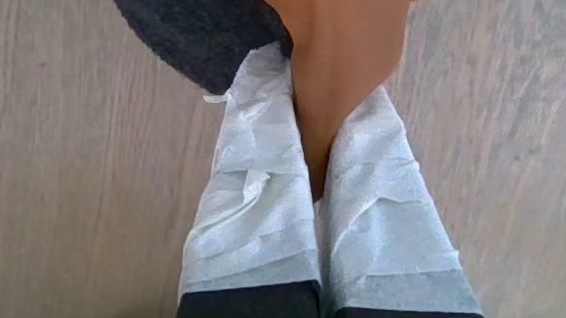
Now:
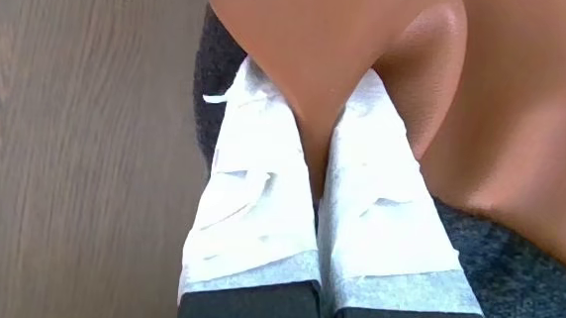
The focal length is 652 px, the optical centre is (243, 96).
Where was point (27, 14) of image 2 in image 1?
out of view
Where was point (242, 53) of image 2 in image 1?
on the gripper
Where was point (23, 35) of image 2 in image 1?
out of view
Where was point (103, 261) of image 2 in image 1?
out of view
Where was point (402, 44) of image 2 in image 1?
moved
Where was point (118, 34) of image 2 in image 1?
out of view
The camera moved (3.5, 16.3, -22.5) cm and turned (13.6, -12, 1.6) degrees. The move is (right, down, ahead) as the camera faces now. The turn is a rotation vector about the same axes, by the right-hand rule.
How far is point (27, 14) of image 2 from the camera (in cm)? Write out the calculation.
Match in image 1: out of view, so can't triangulate
Depth by eye: about 61.3 cm
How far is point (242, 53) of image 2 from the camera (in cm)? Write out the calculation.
Match in image 1: it moves with the camera, so can't triangulate
Depth by eye: about 11.8 cm
